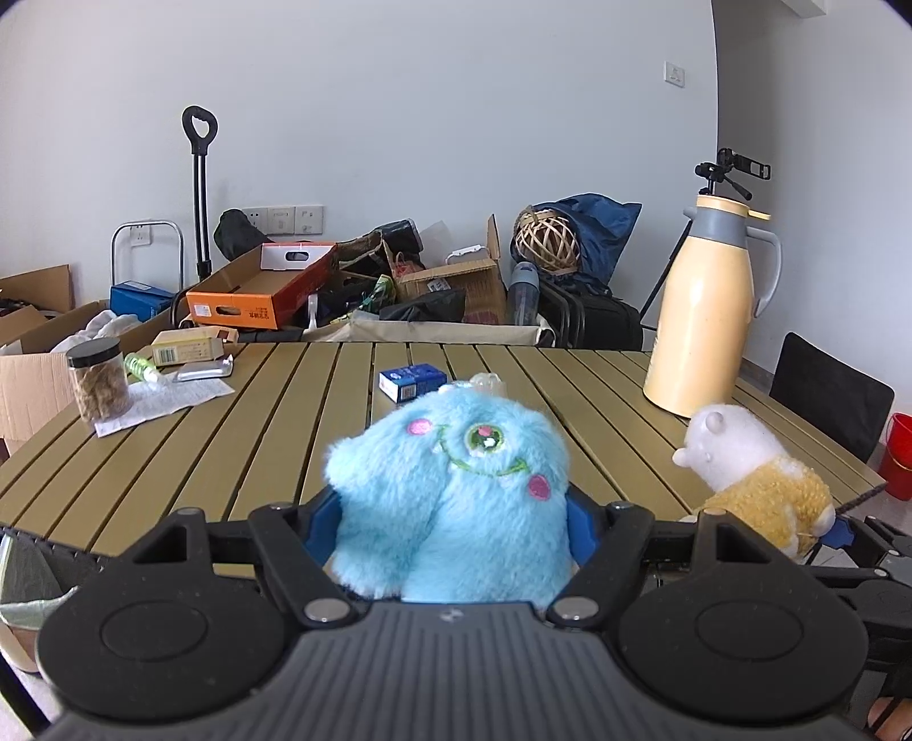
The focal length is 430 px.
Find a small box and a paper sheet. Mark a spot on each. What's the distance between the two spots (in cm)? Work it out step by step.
Small box: at (403, 384), depth: about 53.0 cm
Paper sheet: at (153, 402), depth: about 47.6 cm
Offset across the image: about 34.8 cm
Depth offset = 53.0 - 47.6 = 5.4 cm
Total distance = sqrt(offset across the image^2 + depth offset^2) = sqrt(34.8^2 + 5.4^2) = 35.2 cm
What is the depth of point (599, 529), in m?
0.10
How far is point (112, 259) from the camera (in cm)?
104.0
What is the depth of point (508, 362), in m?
0.71
